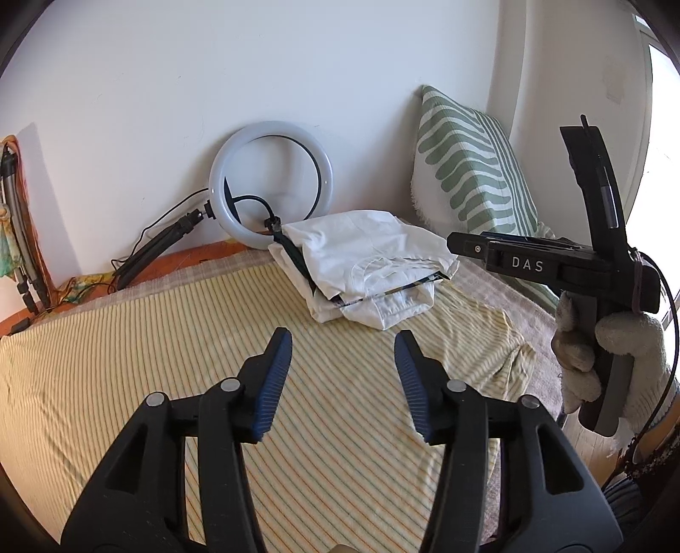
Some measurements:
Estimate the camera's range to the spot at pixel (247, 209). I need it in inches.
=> about 18.9 inches
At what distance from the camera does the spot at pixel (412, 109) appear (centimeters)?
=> about 62.2 centimeters
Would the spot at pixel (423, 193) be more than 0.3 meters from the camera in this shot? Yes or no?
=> yes
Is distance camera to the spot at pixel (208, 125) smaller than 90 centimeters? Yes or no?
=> yes
